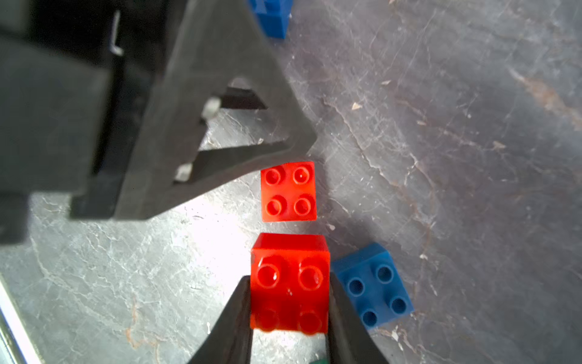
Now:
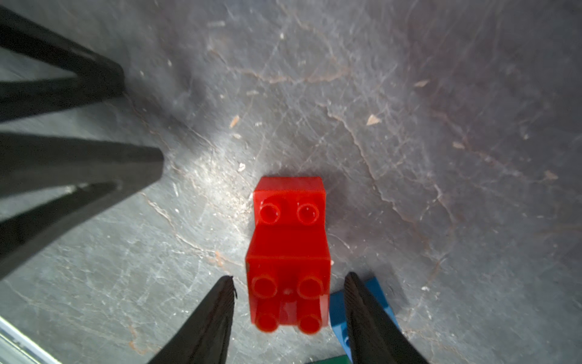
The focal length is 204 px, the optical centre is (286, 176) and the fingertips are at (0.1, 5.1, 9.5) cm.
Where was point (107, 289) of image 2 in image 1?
[124, 259]
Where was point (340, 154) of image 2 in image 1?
[334, 130]
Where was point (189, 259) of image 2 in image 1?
[208, 225]
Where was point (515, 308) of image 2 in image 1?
[518, 281]
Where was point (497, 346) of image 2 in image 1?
[517, 335]
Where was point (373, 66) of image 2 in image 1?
[352, 73]
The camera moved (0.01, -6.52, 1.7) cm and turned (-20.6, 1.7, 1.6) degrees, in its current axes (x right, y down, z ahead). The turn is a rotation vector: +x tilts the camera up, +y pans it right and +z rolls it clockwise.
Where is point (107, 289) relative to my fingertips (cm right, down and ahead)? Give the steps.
Same point in image 1: (124, 259)
Lens distortion: small
With the camera's turn undone = (124, 259) rotated by (20.6, -1.7, -1.6) degrees = (128, 187)
Parallax in y = 187 − 289 = -102 px
Pixels from centre = 187 − 176 = 11 px
Depth = (focal length × move down − pixels from centre × move ahead) ÷ parallax = (204 × (-6.52) − 11 × 1.7) ÷ (-102) = (-1330.08 − 18.7) ÷ (-102) = -1348.78 ÷ (-102) = 13.2 cm
Right of the camera ≈ -11.6 cm
Down from the camera ≈ 6.9 cm
Offset = (right, down, depth) − fingertips = (-11.6, 6.9, 13.2) − (0.1, 5.1, 9.5) = (-11.7, 1.8, 3.7) cm
Between the fingers? no
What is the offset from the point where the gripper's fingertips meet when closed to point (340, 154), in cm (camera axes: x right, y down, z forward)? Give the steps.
Same point in image 1: (334, 130)
Lens distortion: small
With the camera's turn undone = (334, 130) rotated by (20.6, -1.7, -1.6) degrees = (332, 41)
Parallax in y = 41 − 154 = -113 px
Pixels from centre = 41 − 176 = -135 px
Depth = (focal length × move down − pixels from centre × move ahead) ÷ parallax = (204 × (-6.52) − (-135) × 1.7) ÷ (-113) = (-1330.08 − (-229.5)) ÷ (-113) = -1100.58 ÷ (-113) = 9.7 cm
Right of the camera = (x − centre x) × depth ÷ focal length = (340 − 286) × 9.7 ÷ 204 = 2.6 cm
Down from the camera = (y − centre y) × depth ÷ focal length = (154 − 176) × 9.7 ÷ 204 = -1.0 cm
Offset = (right, down, depth) − fingertips = (2.6, -1.0, 9.7) − (0.1, 5.1, 9.5) = (2.5, -6.1, 0.2) cm
Between the fingers? no
